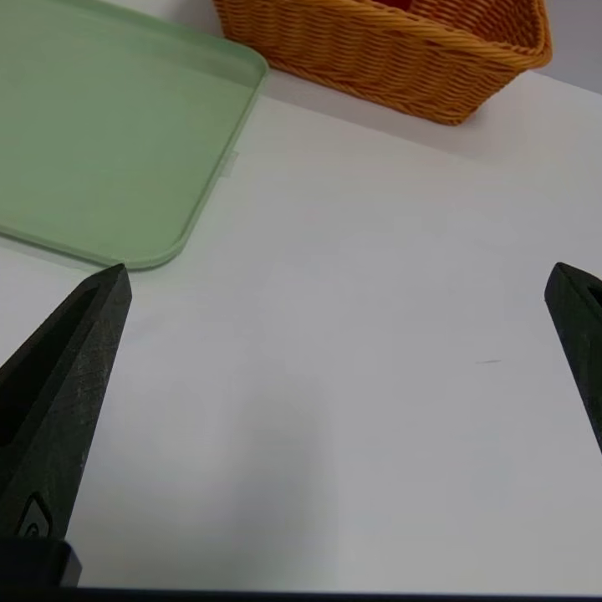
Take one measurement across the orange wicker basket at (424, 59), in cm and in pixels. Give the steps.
Physical size ≈ 22.2 cm
Edges: (269, 62), (547, 62)
Size in the image = 547 − 269 = 278 px
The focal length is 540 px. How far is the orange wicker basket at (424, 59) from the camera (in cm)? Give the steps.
Distance = focal length × physical size / size in the image = 540 × 22.2 / 278 = 43.1 cm
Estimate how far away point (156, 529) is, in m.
0.233
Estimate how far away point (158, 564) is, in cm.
22.5
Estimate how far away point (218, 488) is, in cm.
24.9
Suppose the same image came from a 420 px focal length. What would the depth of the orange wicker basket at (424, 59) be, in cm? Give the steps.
Distance = focal length × physical size / size in the image = 420 × 22.2 / 278 = 33.5 cm
